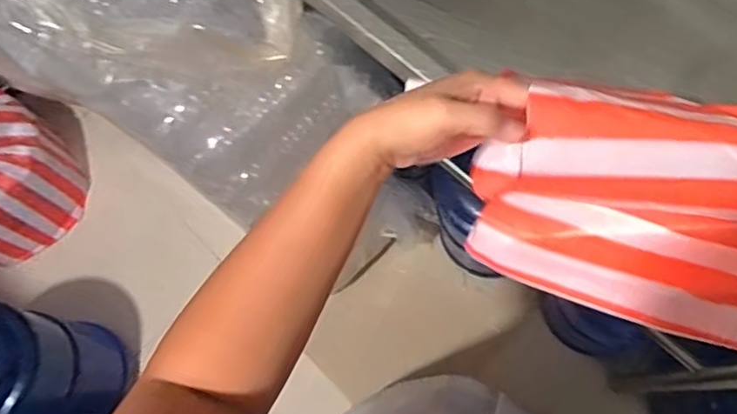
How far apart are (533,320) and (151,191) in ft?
3.79

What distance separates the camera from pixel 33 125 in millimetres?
1549

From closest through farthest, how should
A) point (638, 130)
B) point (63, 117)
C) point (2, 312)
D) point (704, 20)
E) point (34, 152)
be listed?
point (638, 130) < point (704, 20) < point (2, 312) < point (34, 152) < point (63, 117)

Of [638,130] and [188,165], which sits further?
[188,165]

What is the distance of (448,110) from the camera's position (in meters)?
0.37

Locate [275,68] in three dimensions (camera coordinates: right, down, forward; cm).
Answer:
(-10.1, -16.0, 71.2)

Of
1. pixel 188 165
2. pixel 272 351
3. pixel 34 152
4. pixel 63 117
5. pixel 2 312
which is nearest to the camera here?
pixel 272 351

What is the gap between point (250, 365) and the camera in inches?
16.69

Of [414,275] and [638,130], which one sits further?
[414,275]

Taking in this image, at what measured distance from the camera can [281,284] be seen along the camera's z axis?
0.42m

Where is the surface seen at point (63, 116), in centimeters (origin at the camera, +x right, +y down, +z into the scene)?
(-76.4, -23.8, 171.5)

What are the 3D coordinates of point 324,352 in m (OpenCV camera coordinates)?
(-0.096, 0.366, 1.592)

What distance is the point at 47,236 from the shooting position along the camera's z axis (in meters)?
1.65

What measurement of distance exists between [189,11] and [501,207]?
0.51 meters

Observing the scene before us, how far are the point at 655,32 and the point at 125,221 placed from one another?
1.53 meters

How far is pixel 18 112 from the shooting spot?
155.4cm

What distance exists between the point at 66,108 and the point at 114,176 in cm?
21.7

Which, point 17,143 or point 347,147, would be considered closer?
point 347,147

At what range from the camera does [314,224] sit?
1.373ft

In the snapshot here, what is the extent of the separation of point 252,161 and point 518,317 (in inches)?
35.28

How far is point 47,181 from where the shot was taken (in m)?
1.57

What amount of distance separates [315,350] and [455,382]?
1.677ft

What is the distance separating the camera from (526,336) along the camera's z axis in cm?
149.9
